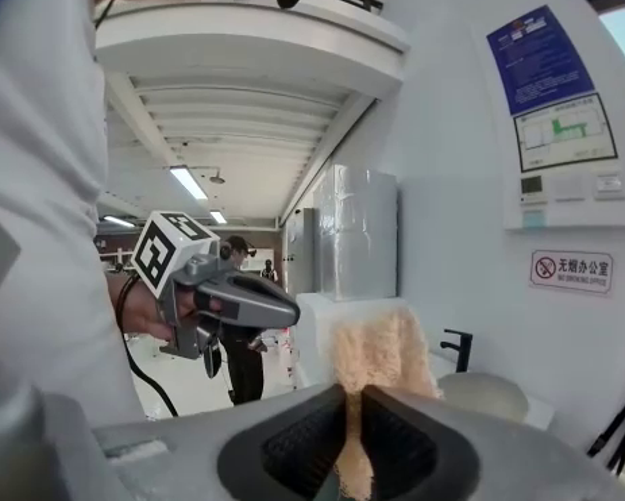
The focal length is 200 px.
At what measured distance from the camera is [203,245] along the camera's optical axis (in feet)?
0.767

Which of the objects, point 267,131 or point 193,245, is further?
point 267,131

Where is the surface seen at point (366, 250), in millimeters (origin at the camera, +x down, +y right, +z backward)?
(-3, 272, -1013)

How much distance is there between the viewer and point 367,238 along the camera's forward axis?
1.019 meters

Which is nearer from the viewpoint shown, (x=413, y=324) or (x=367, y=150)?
(x=413, y=324)

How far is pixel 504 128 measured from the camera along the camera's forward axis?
1.551 feet

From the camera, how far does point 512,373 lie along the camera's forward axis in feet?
1.291

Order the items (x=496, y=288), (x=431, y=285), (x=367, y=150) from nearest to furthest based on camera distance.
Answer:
(x=496, y=288), (x=431, y=285), (x=367, y=150)

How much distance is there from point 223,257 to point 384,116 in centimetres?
152.8

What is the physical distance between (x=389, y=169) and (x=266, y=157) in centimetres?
215.0

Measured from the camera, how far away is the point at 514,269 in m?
0.461

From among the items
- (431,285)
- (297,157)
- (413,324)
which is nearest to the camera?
(413,324)

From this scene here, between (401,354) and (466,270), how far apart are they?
778 mm

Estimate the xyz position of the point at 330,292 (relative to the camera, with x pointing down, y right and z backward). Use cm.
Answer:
(21.7, 8.8, -104.6)

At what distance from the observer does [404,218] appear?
3.454ft

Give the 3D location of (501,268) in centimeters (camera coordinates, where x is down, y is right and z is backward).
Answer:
(3.9, 63.7, -51.0)

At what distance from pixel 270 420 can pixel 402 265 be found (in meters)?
1.107

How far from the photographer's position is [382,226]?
3.414 feet

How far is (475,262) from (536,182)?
14.08 inches

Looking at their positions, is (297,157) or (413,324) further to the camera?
(297,157)

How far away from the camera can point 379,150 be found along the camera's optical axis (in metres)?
1.325

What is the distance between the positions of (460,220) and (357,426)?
0.866m

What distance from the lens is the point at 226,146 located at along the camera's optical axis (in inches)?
99.37
